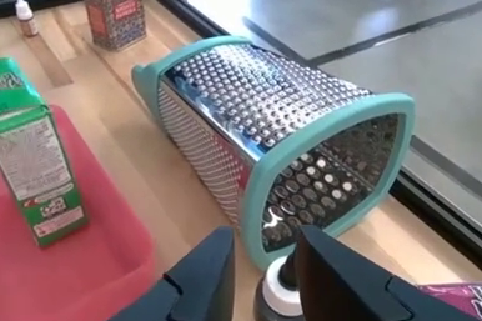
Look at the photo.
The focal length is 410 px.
How big is the sideways gap from the hand to the little dark-capped bottle @ (x=276, y=317), and which way?
=> right: 1.1 cm
In this wrist-cam shot, should you move up or down to point straight at the little dark-capped bottle @ (x=276, y=317)?
=> down
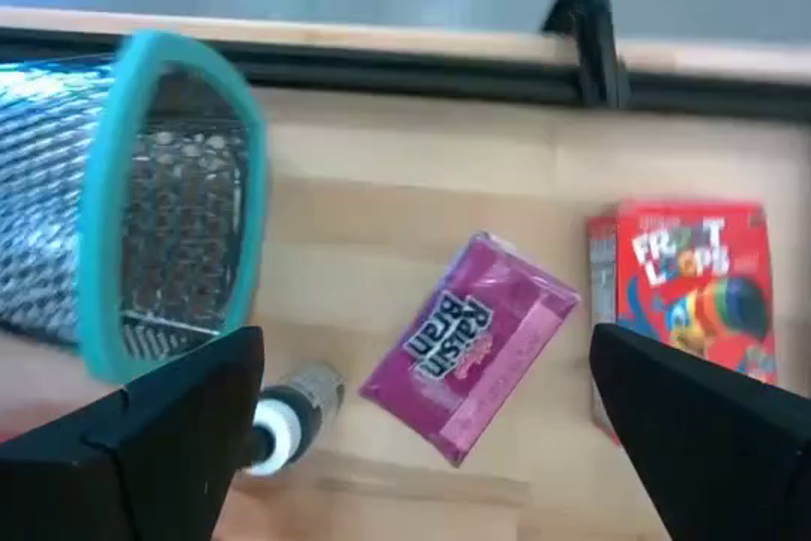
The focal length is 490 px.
How big is the sideways gap from the hand to the pink Raisin Bran box @ (x=472, y=349), and which way?
=> right: 1.5 cm
In this wrist-cam shot, should you move up or down to point straight at the small bottle @ (x=284, y=421)?
=> down
